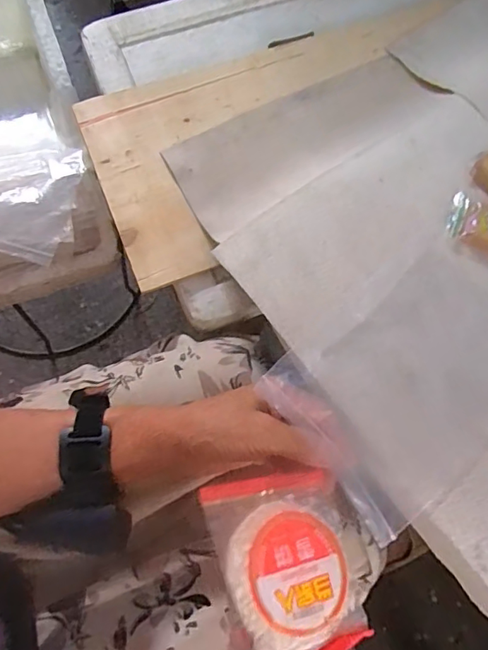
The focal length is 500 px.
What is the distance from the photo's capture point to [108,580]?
0.40 m

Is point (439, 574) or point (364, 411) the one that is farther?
point (439, 574)

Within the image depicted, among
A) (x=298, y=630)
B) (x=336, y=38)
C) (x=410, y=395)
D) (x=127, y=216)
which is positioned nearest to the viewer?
(x=298, y=630)

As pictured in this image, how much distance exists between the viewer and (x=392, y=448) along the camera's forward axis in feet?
1.26

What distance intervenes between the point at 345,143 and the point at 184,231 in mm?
180

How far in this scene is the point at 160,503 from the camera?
0.41m

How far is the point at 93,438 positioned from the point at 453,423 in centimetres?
26.3

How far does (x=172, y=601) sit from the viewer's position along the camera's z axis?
1.343 ft

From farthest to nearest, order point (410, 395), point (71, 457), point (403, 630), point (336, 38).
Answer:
point (403, 630)
point (336, 38)
point (410, 395)
point (71, 457)

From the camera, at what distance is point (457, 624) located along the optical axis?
84.4 cm

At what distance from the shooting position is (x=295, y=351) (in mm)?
385

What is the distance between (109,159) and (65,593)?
0.37 m

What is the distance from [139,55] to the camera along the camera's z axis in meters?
0.51

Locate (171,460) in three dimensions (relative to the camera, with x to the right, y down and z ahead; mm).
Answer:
(-54, 93, 375)

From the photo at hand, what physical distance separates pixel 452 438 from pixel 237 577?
0.18 metres

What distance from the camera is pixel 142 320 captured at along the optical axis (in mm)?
868

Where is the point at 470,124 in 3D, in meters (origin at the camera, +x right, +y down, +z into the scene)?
(0.218, -0.199, 0.483)

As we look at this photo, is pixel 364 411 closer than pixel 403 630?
Yes

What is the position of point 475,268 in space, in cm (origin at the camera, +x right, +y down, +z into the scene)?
(19.3, -5.3, 43.8)

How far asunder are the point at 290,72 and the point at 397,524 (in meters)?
0.44

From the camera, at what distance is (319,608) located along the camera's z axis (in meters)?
0.33

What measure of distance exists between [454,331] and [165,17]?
44.6 cm

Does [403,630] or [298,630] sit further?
[403,630]
